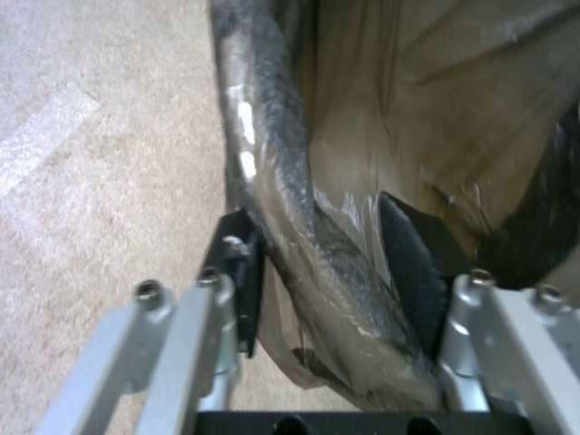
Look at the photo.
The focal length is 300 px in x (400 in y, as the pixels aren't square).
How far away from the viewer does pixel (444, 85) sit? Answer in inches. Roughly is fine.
11 inches.
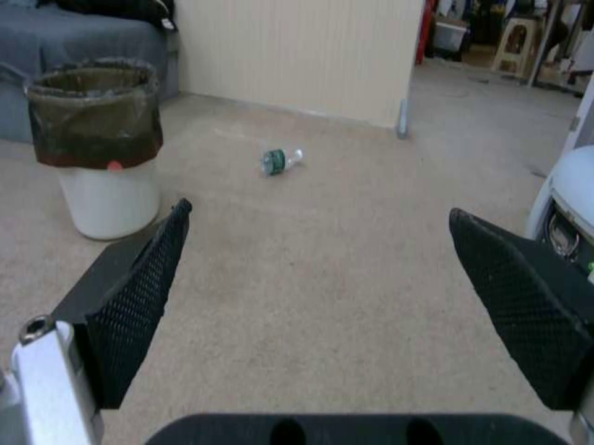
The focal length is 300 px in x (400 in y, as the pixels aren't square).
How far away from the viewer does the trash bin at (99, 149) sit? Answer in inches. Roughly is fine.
24 inches.
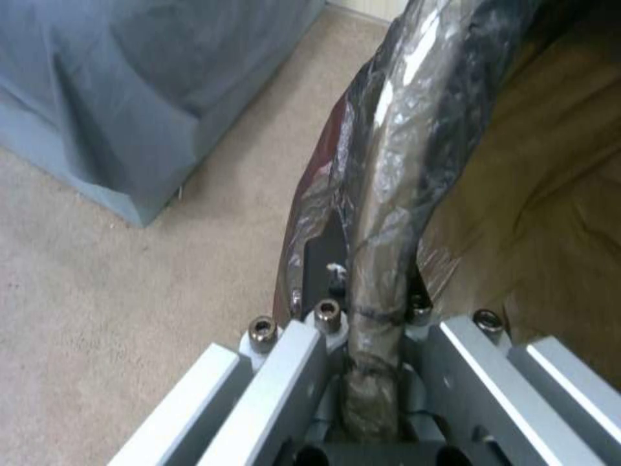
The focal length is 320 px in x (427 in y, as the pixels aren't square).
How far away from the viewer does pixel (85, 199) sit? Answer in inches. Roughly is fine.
22 inches.
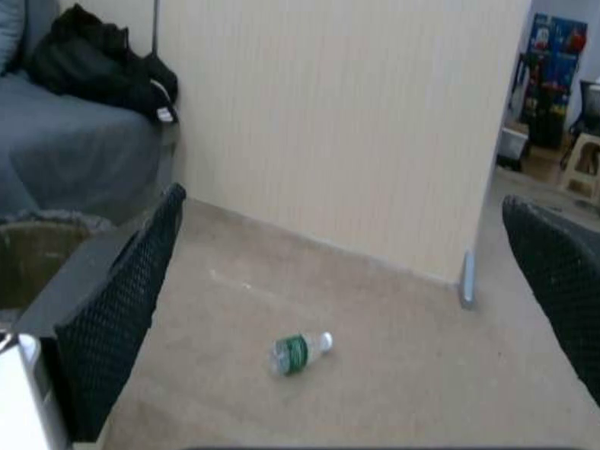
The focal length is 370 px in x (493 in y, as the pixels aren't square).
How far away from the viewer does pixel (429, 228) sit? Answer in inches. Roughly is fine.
53 inches.
